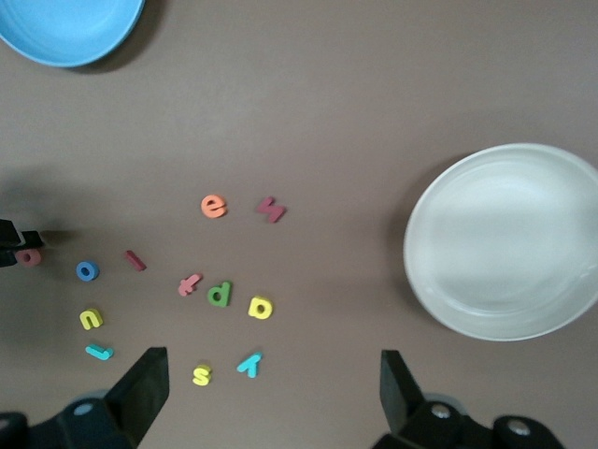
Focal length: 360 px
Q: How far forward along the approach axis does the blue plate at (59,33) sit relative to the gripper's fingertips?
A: 26.3 centimeters
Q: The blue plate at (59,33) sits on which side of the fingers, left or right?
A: Left
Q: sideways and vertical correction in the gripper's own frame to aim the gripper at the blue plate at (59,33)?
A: Left 25.3 centimeters, up 24.3 centimeters
